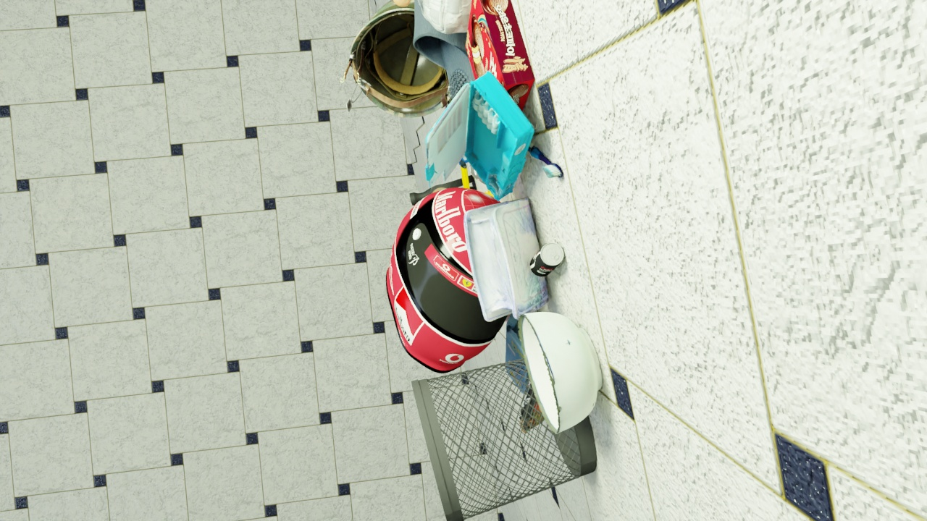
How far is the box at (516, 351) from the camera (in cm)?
118.5
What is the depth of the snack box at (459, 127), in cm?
129.1
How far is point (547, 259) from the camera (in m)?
0.852
